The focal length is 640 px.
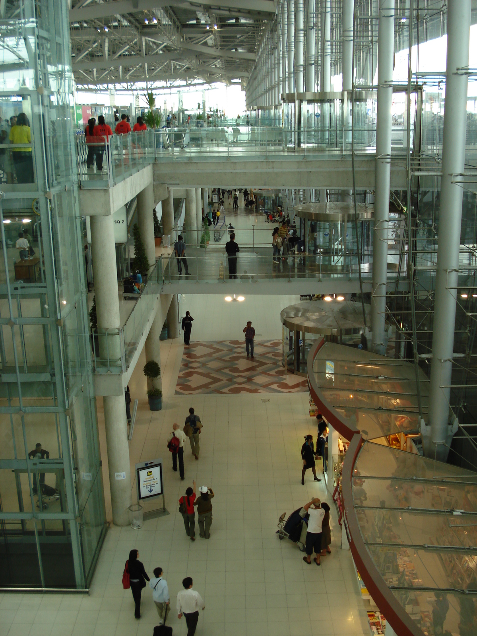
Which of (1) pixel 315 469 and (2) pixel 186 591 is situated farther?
(1) pixel 315 469

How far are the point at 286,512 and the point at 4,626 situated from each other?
5.20 metres

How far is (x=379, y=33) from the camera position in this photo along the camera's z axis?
1262 cm

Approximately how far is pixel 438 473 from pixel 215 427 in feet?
28.9

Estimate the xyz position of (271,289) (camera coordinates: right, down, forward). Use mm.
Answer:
(927, -782, 17750)

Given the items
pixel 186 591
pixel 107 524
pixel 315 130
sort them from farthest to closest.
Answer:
pixel 315 130 → pixel 107 524 → pixel 186 591

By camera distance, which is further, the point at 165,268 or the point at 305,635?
the point at 165,268

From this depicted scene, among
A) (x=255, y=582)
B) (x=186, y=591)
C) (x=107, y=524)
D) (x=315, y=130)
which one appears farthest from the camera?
(x=315, y=130)

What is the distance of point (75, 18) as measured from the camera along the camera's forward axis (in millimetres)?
30797

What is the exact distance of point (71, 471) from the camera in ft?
32.8

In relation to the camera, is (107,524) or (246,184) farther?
(246,184)

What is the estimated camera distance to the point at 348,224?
732 inches

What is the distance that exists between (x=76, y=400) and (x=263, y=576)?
414 cm

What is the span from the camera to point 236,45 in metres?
63.1

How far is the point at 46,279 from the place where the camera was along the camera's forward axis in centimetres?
940

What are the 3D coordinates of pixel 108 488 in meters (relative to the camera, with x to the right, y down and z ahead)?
(-2.69, 3.53, 13.16)

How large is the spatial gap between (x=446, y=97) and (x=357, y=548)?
5.71m

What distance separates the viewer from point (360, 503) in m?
7.04

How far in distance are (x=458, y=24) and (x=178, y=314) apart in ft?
58.4

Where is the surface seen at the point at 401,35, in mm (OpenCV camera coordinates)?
(5097, -8831, 19906)

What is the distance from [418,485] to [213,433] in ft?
28.5

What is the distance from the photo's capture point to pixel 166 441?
15141mm

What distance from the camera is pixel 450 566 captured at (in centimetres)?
609
